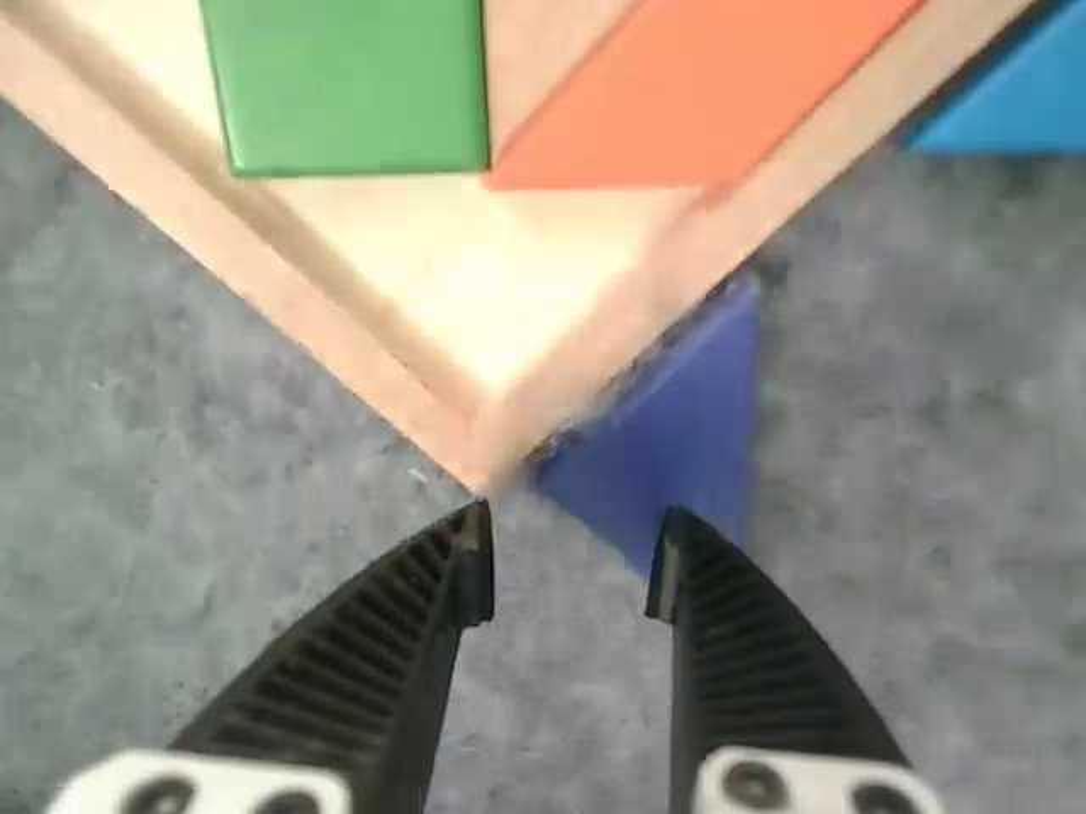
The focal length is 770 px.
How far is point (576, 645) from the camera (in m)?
0.147
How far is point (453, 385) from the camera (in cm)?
12.1
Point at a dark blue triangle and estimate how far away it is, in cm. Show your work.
Position in the image: (669, 426)
Endpoints: (633, 369), (749, 495)
Size in pixels = √((749 − 633)² + (495 − 369)²) = 171 px
True size ≈ 2.8 cm
Distance = focal length × true size ÷ size in pixels = 770 × 2.8 ÷ 171 = 12.6 cm
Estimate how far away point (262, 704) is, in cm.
8.4
